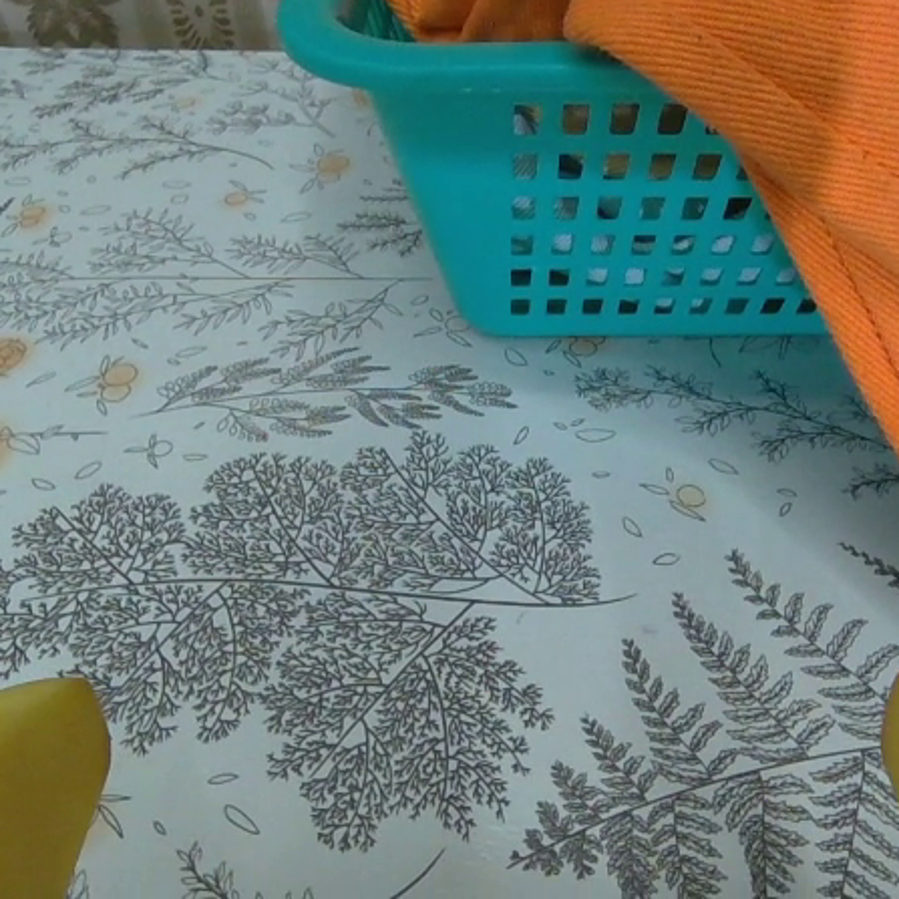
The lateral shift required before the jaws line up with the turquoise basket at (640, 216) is 3.9 cm right.
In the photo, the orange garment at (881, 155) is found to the right of the gripper.
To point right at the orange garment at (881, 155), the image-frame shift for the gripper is up.
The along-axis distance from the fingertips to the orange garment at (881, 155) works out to 6.8 cm.
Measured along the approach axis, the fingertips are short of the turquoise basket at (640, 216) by 12.9 cm.
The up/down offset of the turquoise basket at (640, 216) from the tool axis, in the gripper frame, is 3.4 cm up.
